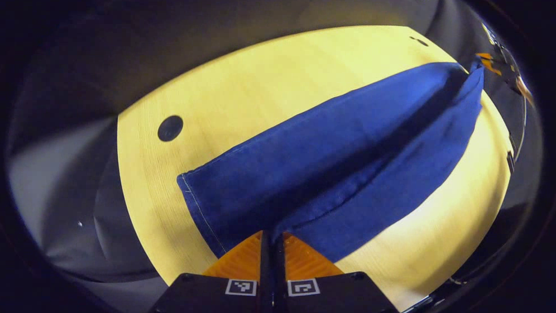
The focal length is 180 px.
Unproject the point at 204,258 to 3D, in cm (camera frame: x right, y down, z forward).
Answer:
(-8.8, 14.0, 16.9)

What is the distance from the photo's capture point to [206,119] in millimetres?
234

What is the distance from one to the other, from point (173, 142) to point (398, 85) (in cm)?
37.8

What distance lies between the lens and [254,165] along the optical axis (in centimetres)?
20.2

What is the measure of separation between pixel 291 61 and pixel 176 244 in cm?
36.0

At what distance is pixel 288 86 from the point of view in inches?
9.64

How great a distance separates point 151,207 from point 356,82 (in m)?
0.377

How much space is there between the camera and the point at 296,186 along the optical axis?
0.193 metres

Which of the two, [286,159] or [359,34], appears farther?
[359,34]

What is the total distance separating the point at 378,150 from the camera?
0.200 meters

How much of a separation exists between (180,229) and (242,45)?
373 millimetres

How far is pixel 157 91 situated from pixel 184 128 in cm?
13.9

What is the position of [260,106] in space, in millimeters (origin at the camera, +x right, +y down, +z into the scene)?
(-23, -77, 235)

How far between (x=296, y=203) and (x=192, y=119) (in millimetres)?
195

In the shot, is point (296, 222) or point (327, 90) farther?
point (327, 90)

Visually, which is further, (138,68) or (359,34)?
(359,34)

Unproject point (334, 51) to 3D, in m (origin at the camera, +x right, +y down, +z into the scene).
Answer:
(0.109, -0.226, 0.272)

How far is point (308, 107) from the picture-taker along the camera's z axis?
23.1cm

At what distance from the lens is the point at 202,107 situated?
0.794ft

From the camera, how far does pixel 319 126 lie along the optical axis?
213mm

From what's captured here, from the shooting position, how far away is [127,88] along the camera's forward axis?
0.726 feet
